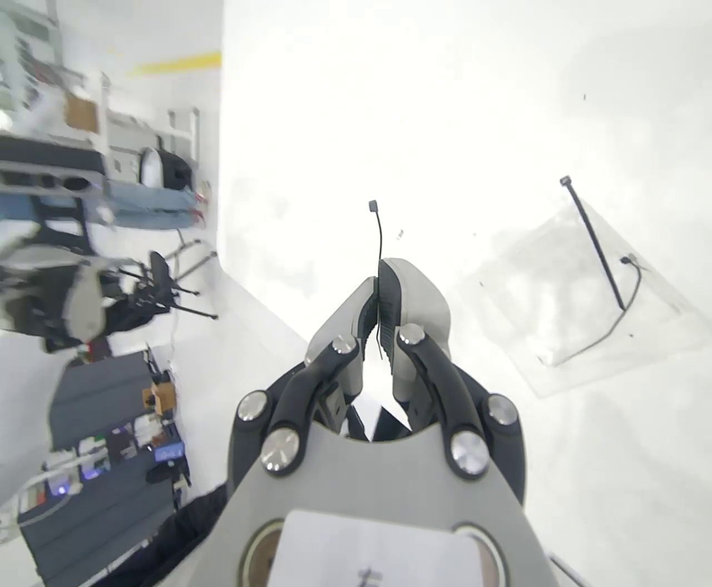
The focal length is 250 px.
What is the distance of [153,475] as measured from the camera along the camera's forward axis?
324.0cm

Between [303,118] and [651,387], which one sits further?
[303,118]

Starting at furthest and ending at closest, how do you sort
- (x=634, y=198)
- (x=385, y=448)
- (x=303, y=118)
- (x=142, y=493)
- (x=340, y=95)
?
(x=142, y=493) > (x=303, y=118) > (x=340, y=95) > (x=634, y=198) > (x=385, y=448)

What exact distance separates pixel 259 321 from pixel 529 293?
207.6cm

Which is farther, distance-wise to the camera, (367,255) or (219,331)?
(219,331)

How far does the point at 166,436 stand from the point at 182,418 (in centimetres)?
24.6

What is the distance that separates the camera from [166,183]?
226.4cm

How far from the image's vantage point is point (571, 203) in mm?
174

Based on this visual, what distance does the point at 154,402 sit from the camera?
3.283 meters

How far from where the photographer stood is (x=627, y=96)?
0.497 ft

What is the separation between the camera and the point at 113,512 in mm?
3055

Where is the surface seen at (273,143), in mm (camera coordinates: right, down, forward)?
(-165, -207, 392)

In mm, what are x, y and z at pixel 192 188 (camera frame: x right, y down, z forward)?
(-1857, -863, 2494)

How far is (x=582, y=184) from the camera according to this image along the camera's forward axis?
0.553ft

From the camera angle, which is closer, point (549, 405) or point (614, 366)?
point (614, 366)

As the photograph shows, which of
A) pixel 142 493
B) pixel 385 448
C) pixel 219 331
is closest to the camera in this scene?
pixel 385 448

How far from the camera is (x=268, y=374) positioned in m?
1.942

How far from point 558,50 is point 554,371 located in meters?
0.228

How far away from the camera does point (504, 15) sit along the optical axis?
18.6 centimetres

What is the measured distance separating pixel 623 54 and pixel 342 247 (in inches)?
10.88

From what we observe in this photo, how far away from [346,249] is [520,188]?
197 millimetres

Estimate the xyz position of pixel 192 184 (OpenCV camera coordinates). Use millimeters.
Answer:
(-1852, -905, 2487)

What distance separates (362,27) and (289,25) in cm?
14.6
